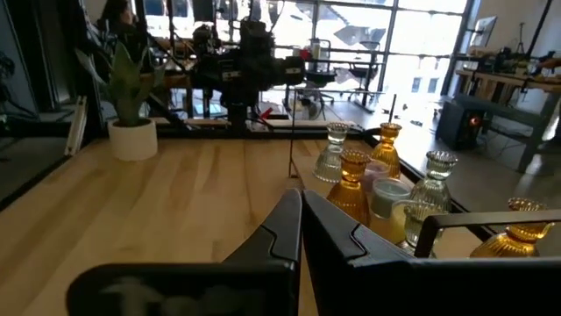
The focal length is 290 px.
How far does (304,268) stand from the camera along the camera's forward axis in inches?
14.15

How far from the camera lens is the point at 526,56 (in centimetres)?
330.4

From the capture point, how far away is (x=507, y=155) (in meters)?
3.13

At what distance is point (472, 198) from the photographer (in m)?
2.32

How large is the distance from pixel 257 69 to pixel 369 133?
410mm

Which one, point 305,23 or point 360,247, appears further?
point 305,23

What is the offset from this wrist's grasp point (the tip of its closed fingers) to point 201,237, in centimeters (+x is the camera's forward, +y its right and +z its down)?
(29.3, -12.1, 9.7)

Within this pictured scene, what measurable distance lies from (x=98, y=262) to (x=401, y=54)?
5.08m

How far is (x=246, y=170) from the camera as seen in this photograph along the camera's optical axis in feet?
1.99

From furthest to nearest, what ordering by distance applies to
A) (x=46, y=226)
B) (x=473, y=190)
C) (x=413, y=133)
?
(x=413, y=133)
(x=473, y=190)
(x=46, y=226)

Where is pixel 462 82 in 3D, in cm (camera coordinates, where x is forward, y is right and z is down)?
(362.9, 235.8, -93.0)

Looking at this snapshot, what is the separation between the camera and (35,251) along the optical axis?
35.7 centimetres

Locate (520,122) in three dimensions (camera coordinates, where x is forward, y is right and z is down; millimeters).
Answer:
(2956, 2532, -345)

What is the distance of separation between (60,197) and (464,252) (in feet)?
1.97

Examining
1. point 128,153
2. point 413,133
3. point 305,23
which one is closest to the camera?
point 128,153

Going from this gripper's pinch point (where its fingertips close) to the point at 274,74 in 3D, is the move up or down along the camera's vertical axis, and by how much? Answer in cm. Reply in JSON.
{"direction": "up", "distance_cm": 18.5}

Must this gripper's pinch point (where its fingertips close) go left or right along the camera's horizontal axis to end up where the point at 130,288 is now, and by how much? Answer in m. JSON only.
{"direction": "left", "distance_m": 0.028}

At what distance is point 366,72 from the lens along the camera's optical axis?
4635 mm

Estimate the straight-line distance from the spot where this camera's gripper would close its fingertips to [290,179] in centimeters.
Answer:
47.1

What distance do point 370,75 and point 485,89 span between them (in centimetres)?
166.3

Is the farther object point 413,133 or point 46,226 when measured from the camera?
point 413,133

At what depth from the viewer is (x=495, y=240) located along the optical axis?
0.963 ft

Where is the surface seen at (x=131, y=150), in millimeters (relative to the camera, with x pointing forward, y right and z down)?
(607, -315, -11)

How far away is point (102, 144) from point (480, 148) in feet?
12.99

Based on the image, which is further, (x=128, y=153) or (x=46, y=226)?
(x=128, y=153)

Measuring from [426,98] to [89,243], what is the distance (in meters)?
5.03

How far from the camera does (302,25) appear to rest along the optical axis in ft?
14.65
